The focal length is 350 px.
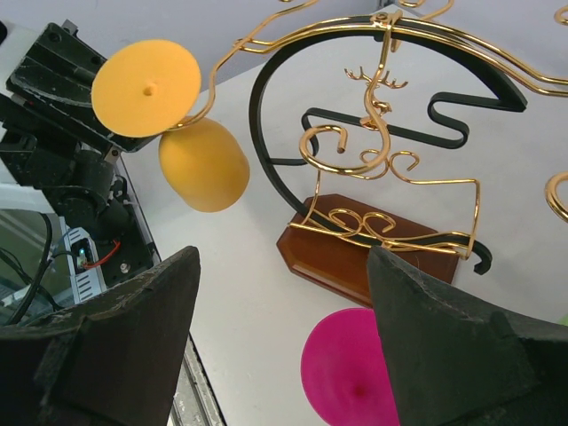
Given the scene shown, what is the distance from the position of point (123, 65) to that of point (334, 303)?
33.8 cm

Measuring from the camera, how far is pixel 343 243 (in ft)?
1.472

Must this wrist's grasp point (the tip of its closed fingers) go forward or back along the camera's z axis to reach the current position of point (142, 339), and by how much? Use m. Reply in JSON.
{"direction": "back", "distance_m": 0.061}

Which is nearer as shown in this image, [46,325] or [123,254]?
[46,325]

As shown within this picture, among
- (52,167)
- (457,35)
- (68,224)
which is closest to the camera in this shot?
(457,35)

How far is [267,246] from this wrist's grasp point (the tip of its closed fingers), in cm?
34.6

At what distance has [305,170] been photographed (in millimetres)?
563

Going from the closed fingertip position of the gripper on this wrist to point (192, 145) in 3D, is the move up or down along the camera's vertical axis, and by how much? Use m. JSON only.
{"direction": "up", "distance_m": 0.071}

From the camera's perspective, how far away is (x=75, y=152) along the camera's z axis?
1.312ft

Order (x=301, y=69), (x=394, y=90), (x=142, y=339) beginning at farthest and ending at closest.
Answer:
1. (x=301, y=69)
2. (x=394, y=90)
3. (x=142, y=339)

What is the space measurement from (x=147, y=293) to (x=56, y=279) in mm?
543

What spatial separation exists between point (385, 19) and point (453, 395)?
0.245 meters

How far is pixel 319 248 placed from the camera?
0.450 metres

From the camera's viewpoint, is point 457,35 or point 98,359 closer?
point 98,359

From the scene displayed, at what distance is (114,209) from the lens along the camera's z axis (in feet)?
1.626

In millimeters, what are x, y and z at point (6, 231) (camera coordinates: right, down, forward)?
(-606, 40, 741)

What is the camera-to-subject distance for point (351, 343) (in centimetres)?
28.6

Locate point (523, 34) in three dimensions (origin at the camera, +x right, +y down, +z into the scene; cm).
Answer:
(42.9, -32.4, 62.3)

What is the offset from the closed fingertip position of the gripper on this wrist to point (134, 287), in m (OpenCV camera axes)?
(-0.041, 0.004, -0.053)

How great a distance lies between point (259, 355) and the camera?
410 mm

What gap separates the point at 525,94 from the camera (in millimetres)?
586

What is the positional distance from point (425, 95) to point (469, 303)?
0.621 metres

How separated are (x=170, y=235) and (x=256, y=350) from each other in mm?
224

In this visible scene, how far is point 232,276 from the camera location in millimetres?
475

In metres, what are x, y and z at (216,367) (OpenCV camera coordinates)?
(-0.084, 0.184, 0.410)

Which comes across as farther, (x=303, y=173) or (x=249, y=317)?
(x=303, y=173)

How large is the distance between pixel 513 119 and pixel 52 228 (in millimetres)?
784
